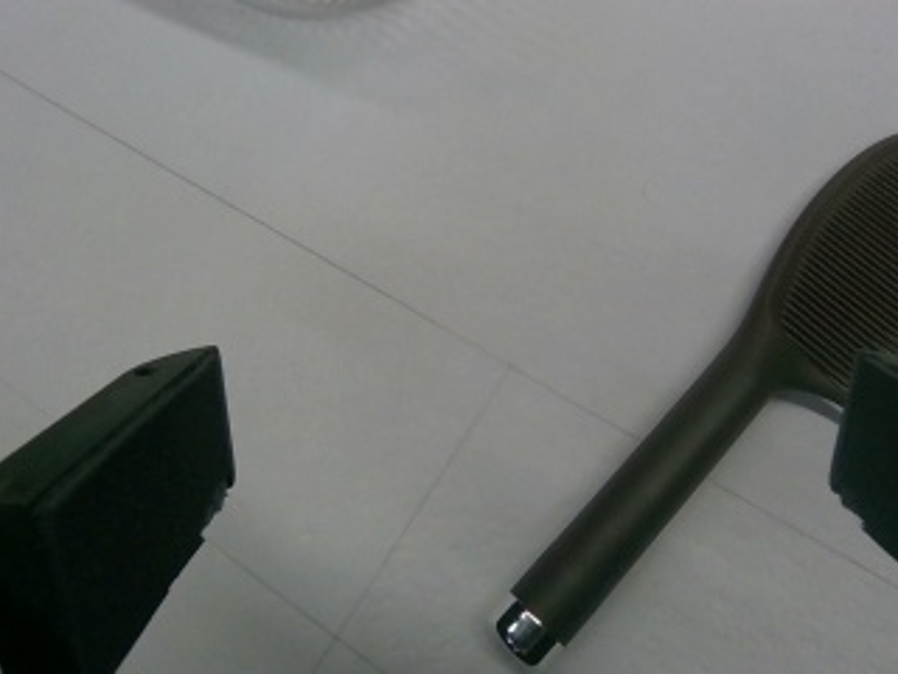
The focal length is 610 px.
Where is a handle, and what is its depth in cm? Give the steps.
Location: (568, 582)
Endpoints: (611, 474), (666, 522)
Size in the image = √((666 − 611)² + (522 − 474)²) = 73 px
Physical size ≈ 1.9 cm
Distance = focal length × physical size ÷ size in the image = 610 × 1.9 ÷ 73 = 15.9 cm
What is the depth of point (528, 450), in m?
0.183
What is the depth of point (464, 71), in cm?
23.3
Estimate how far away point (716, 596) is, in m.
0.166
